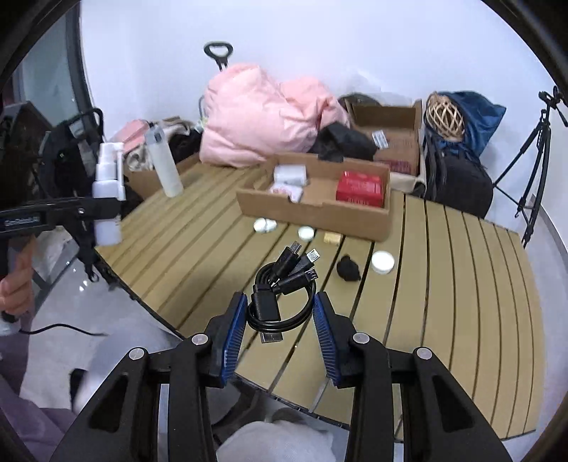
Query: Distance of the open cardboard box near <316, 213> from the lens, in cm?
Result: approx. 39.8 cm
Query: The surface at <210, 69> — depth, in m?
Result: approx. 0.947 m
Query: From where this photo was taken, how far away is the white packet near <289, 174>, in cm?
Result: approx. 52.6 cm
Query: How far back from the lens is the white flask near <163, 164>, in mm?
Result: approx. 535 mm
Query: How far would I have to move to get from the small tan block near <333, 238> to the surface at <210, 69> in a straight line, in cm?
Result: approx. 125.5 cm
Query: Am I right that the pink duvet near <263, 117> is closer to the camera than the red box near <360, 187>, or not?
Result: no
